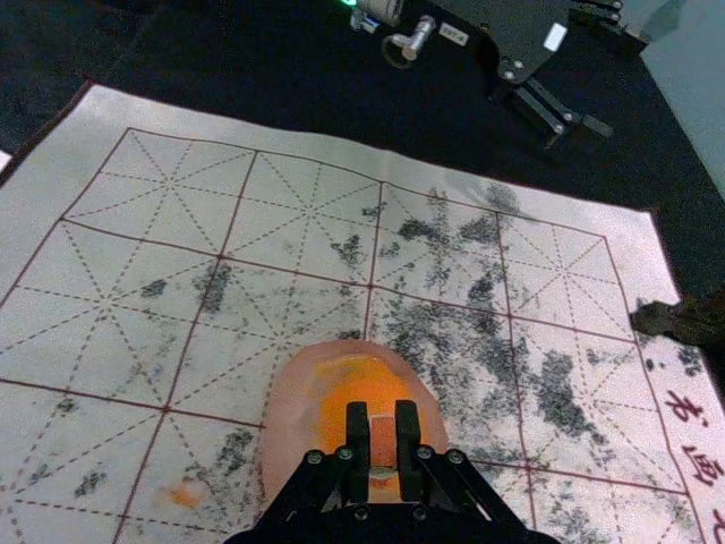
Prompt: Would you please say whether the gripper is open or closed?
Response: Closed around a small orange-ended object.

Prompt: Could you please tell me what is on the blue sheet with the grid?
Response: The sheet is white, not blue; it has dark smudges on it.

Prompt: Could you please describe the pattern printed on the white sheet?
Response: It has a grid of solid dark red lines, with dashed lines crossing inside the squares.

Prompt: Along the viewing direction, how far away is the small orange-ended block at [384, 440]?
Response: 15.6 centimeters

